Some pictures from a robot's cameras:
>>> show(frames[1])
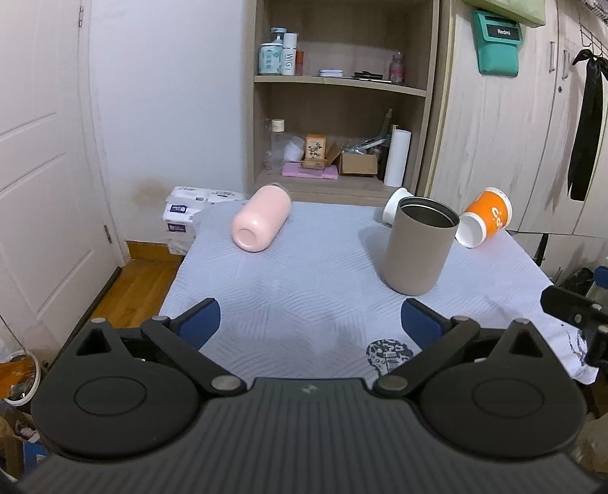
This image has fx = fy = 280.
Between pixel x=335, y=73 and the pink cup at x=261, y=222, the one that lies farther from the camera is pixel x=335, y=73.
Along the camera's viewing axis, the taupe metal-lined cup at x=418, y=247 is 11 inches out.
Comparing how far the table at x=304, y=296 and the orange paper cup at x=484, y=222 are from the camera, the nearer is the table.
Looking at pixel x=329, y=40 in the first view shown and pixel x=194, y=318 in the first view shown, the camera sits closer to pixel x=194, y=318 in the first view shown.
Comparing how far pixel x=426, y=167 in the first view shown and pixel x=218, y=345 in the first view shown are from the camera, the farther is pixel x=426, y=167 in the first view shown.
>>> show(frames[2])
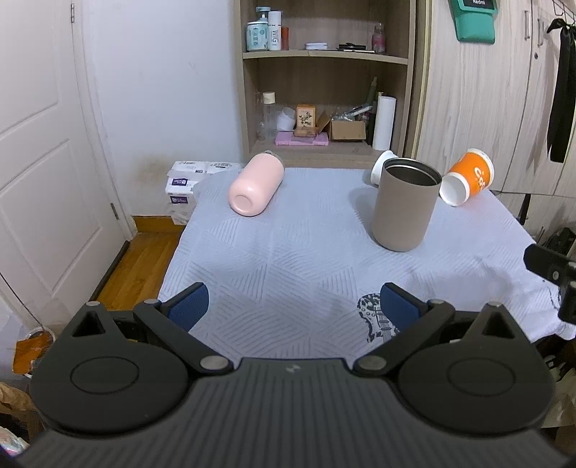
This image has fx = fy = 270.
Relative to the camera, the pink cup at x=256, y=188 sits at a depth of 14 inches.
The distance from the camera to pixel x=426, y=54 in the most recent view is 21 inches.
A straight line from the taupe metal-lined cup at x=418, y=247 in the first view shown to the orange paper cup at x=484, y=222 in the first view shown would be 8 inches long.
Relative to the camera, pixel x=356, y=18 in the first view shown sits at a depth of 29 inches.
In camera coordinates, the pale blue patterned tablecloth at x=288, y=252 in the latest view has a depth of 13 inches.
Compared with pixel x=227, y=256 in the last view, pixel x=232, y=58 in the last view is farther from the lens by 23 inches.
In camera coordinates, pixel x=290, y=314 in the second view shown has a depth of 10 inches.
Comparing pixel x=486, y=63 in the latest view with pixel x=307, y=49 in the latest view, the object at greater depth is pixel x=307, y=49 in the latest view.
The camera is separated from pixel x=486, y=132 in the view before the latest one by 24 inches.
